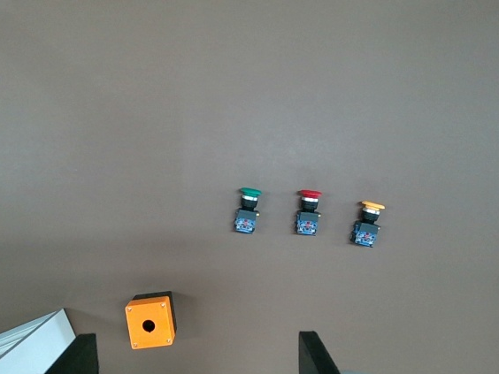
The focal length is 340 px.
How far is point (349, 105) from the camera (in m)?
0.61
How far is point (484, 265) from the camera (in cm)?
63.1
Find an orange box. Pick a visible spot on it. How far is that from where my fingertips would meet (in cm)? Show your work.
Where the fingertips would meet: at (198, 338), depth: about 16.4 cm
Orange box: at (150, 317), depth: about 59.0 cm
Ahead = object depth - fingertip depth = 59.0 - 16.4 = 42.6 cm
Right of the fingertips: about -11.0 cm
Down from the fingertips: about 12.0 cm
Distance = sqrt(ahead^2 + right^2 + down^2) = sqrt(42.6^2 + (-11.0)^2 + 12.0^2) = 45.6 cm
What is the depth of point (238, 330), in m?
0.65
